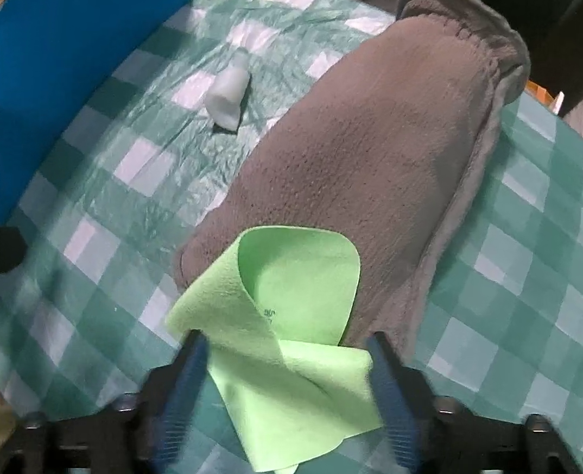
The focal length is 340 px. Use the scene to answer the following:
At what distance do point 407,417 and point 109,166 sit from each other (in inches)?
8.04

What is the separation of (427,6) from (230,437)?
0.236 metres

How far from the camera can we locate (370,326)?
0.127m

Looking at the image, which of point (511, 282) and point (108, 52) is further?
point (108, 52)

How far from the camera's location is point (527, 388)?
14.1 cm

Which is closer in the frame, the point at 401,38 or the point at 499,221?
the point at 401,38

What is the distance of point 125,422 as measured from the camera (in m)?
0.064

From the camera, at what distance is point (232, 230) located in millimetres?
119

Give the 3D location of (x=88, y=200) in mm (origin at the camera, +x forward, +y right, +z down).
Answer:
(180, -126, -24)

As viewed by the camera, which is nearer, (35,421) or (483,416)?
(35,421)

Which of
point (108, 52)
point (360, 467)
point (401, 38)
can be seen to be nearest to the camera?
point (401, 38)

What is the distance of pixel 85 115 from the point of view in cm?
19.9

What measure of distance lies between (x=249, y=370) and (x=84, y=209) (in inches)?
5.59

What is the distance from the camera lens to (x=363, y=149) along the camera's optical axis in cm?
11.3

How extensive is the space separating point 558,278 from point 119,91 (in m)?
0.318

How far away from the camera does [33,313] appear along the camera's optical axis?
163 mm

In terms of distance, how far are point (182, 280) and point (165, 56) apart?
6.93 inches

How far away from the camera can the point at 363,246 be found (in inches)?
4.65

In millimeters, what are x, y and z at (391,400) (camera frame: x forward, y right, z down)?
(85, 29, 46)

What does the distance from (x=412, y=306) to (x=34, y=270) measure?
0.223 meters

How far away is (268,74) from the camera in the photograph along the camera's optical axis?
19.7 centimetres

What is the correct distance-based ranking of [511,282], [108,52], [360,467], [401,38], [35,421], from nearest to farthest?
[35,421]
[401,38]
[360,467]
[511,282]
[108,52]

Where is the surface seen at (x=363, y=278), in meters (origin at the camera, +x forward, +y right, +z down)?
(0.121, 0.026, 0.015)
